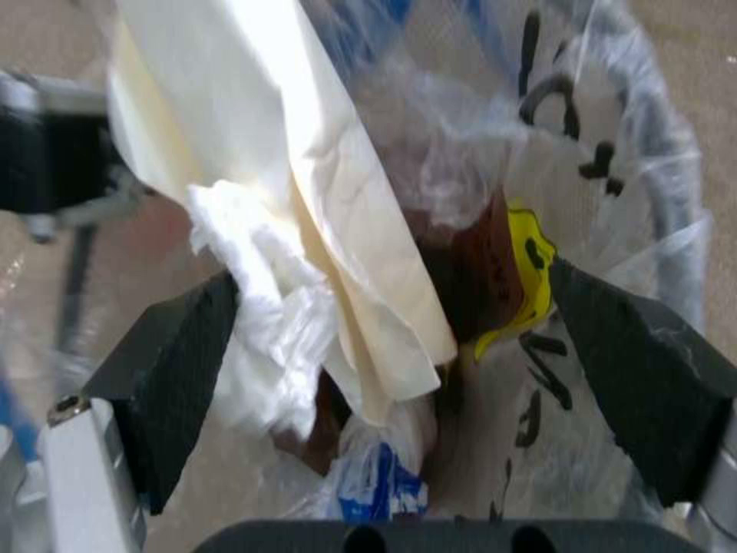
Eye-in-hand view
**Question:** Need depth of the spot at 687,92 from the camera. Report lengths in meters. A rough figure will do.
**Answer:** 0.73 meters

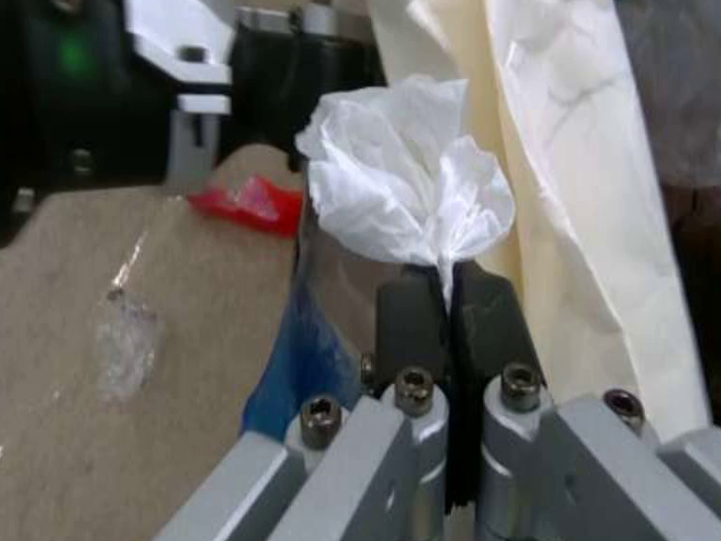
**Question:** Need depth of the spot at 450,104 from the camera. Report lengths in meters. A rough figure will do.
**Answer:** 0.14 meters

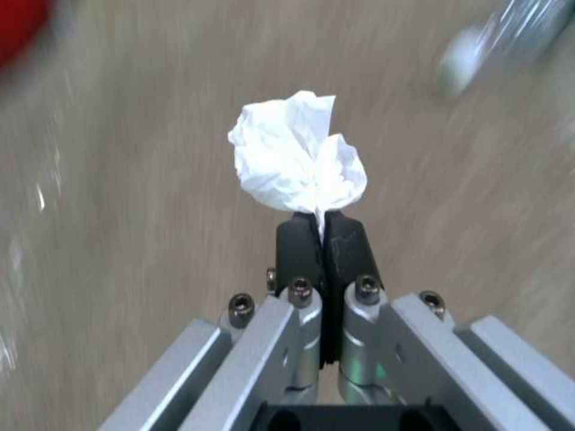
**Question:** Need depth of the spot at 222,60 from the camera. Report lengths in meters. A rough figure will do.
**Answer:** 0.34 meters

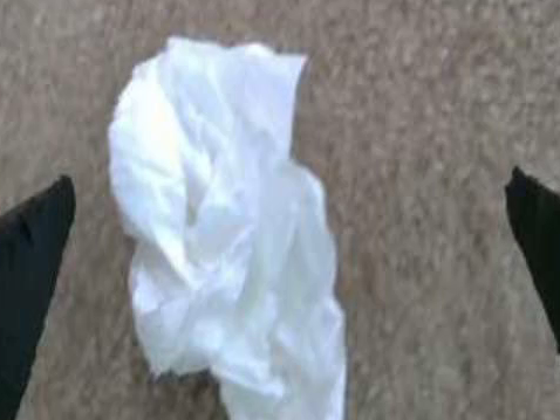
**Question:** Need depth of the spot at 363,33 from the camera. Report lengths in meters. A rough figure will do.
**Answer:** 0.14 meters

